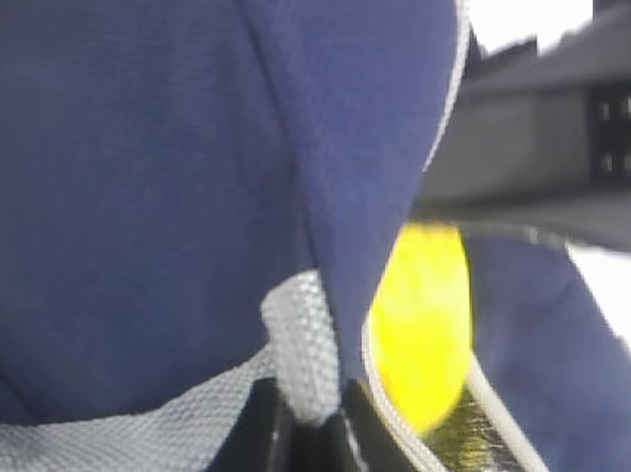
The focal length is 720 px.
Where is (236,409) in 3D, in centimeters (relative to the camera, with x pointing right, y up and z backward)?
(-1.3, -2.8, -11.6)

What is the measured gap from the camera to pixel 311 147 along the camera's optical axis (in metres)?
0.104

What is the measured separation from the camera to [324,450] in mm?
100

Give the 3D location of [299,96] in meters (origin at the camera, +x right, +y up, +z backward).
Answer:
(-0.002, 0.020, -0.103)

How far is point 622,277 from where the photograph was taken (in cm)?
63.7

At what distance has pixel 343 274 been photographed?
4.15 inches

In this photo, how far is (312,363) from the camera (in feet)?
0.330

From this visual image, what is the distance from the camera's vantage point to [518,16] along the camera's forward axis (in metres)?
0.680

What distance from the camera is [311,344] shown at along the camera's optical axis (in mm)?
101

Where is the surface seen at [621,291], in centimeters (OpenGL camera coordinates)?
(26.0, -4.8, -62.6)

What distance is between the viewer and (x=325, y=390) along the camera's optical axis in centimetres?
10.1

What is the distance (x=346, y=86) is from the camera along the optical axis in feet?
0.347
